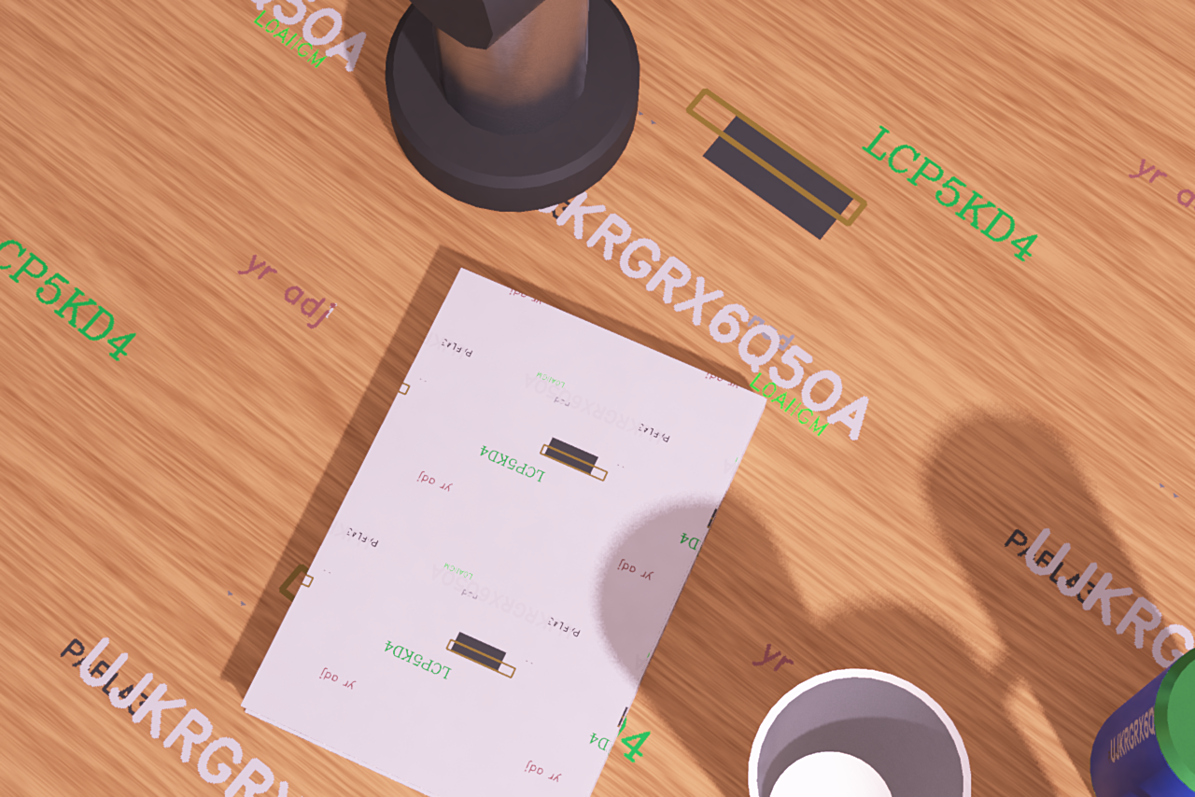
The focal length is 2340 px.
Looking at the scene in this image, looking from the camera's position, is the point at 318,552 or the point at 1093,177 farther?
the point at 1093,177

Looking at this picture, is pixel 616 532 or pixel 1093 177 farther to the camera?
pixel 1093 177

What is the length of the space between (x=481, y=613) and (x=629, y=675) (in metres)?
0.069

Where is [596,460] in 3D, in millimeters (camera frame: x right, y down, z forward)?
(-1, 27, 1030)

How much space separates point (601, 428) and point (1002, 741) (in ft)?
0.723

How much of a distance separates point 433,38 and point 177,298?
168 mm

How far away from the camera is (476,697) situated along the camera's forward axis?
99.6 centimetres

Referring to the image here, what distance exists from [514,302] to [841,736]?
0.795 ft

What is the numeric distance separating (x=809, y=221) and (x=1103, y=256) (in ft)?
0.447

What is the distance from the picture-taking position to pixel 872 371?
1061mm

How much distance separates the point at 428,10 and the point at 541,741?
308 millimetres

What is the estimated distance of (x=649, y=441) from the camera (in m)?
1.033

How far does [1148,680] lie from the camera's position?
3.342 feet

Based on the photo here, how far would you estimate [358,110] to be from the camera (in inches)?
43.23

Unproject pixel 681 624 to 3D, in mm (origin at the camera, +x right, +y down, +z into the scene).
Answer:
(37, 99, 1023)

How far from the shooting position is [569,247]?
42.44 inches

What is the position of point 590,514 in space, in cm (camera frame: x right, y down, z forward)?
(-0.3, 5.1, 102.2)

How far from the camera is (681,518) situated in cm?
102.3

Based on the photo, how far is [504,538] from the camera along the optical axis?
101.8 centimetres

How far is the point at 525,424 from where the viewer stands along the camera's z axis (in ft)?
3.396
